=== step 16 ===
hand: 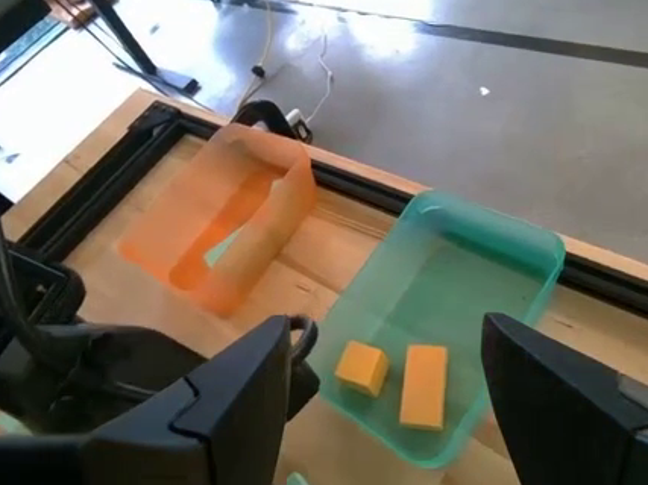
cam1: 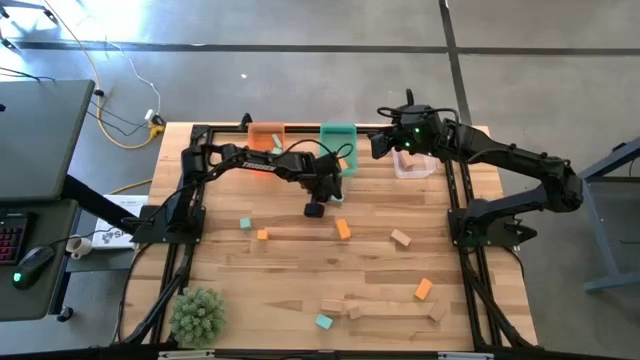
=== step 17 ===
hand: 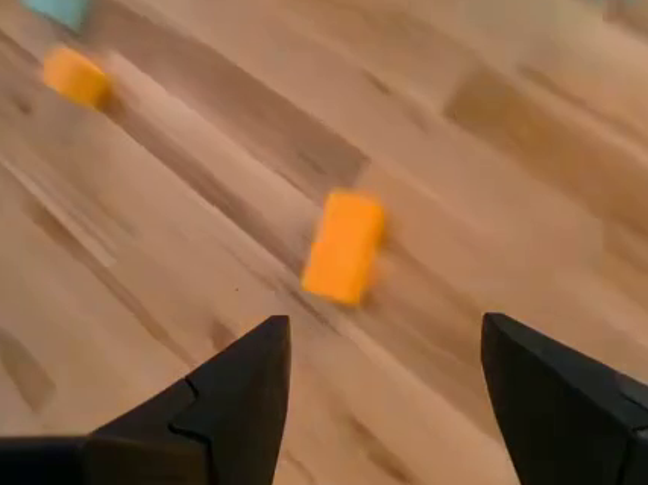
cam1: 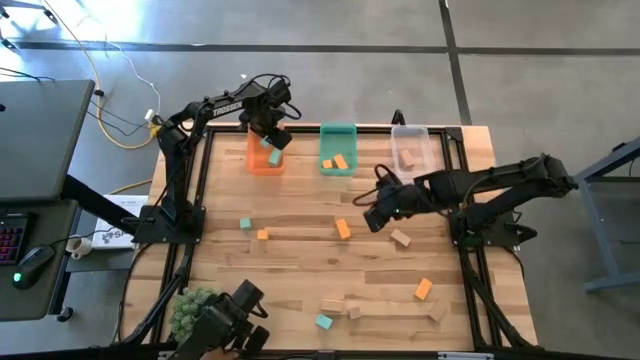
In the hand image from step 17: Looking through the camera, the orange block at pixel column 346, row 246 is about 278 millimeters away.
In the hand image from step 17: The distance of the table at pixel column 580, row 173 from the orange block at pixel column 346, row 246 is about 136 millimeters.
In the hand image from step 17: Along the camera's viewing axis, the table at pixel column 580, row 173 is 268 millimeters out.
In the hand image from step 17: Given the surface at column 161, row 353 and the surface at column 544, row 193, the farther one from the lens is the surface at column 161, row 353.
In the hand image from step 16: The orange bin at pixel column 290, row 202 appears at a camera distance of 502 millimeters.
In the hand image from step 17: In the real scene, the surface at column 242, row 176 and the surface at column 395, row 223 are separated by 112 millimeters, point to point.
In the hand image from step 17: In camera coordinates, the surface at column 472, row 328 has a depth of 278 millimeters.
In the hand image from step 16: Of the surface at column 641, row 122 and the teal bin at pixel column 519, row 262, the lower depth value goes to the teal bin at pixel column 519, row 262.
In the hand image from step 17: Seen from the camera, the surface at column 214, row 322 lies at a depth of 334 millimeters.
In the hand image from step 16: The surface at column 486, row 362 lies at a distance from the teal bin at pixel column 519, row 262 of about 324 millimeters.
